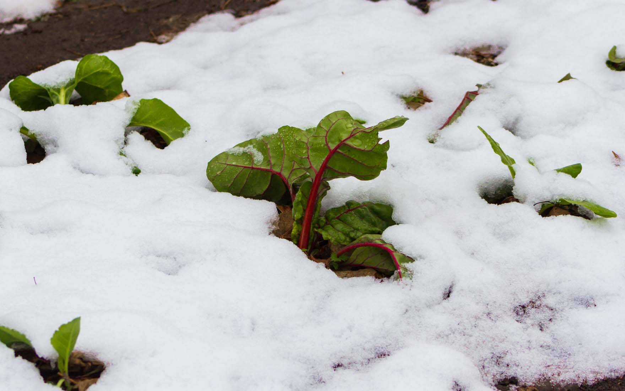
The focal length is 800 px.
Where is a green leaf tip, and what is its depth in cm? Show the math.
Pixel: (160, 119)
Opposite edges: (137, 108), (186, 132)
Size in the image = √((186 - 137)² + (132 - 108)²) = 55 px
Real size ≈ 7.1 cm
Depth = focal length · real size / size in the image = 800 · 7.1 / 55 = 103.3 cm
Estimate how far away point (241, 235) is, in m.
0.877
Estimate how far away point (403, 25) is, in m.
1.346
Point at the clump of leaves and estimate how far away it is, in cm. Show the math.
Pixel: (309, 184)
Opposite edges: (242, 143), (411, 259)
Size in the image = √((411 - 242)² + (259 - 143)²) = 205 px
Real size ≈ 22.6 cm
Depth = focal length · real size / size in the image = 800 · 22.6 / 205 = 88.2 cm
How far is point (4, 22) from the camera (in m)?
1.516
